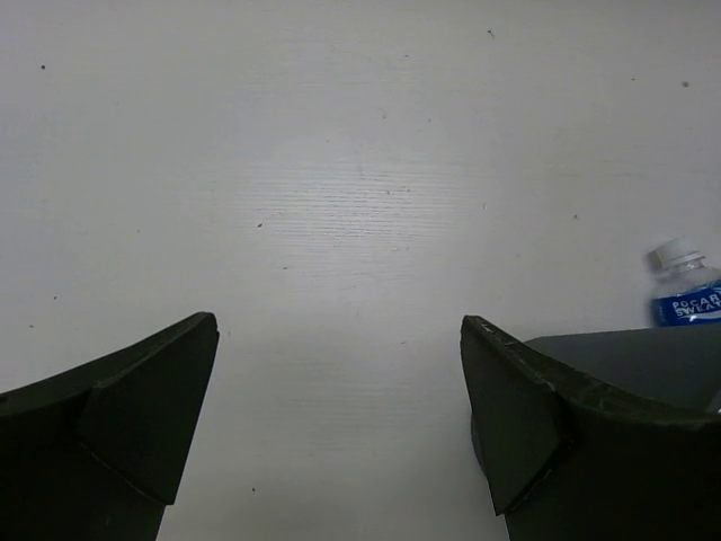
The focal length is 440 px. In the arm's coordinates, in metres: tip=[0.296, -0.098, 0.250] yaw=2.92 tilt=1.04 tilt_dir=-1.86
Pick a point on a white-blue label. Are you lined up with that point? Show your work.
White-blue label: at (696, 307)
Going straight down, the gripper lands at: (317, 334)
Error right in the image ≈ 0.322 m
Error up in the image ≈ 0.023 m
Image right, in the arm's axes = (cos(yaw), sin(yaw)) = (cos(2.92), sin(2.92)) = (-0.976, 0.220)
Image up, in the arm's axes = (-sin(yaw), cos(yaw)) = (-0.220, -0.976)
Move = error right × image right + error up × image up = 0.322 × (-0.976, 0.220) + 0.023 × (-0.220, -0.976) = (-0.319, 0.048) m
Goal = tip + move = (0.296, -0.098) + (-0.319, 0.048) = (-0.023, -0.050) m
Distance to move = √((-0.319)² + 0.048²) = 0.323 m
Lined up (within 0.02 m)? 0.323 ≥ 0.02, so no
